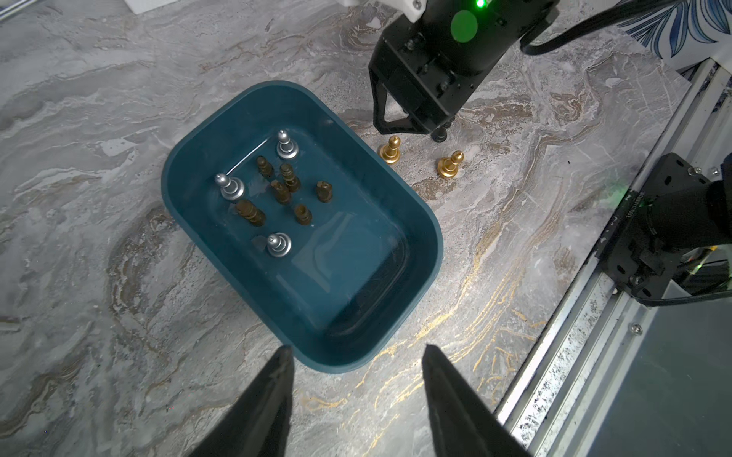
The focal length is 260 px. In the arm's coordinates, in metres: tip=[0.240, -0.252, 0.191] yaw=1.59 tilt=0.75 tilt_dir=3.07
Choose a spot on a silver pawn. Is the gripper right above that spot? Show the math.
Silver pawn: at (232, 186)
Spot straight below the gripper: (345, 318)
Gap right in the image ≈ -0.121 m
Gap up in the image ≈ 0.124 m
Image right, in the arm's axes = (cos(yaw), sin(yaw)) = (cos(1.59), sin(1.59)) = (-0.019, 1.000)
Image up, in the arm's axes = (-sin(yaw), cos(yaw)) = (-1.000, -0.019)
Move = gap right · image right + gap up · image up = -0.121 · (-0.019, 1.000) + 0.124 · (-1.000, -0.019) = (-0.122, -0.123) m
Target = tip + move = (0.240, -0.252) + (-0.122, -0.123) = (0.118, -0.375) m
Length of the move = √((-0.122)² + (-0.123)²) = 0.173 m
Lined up (within 0.02 m)? 0.173 ≥ 0.02, so no
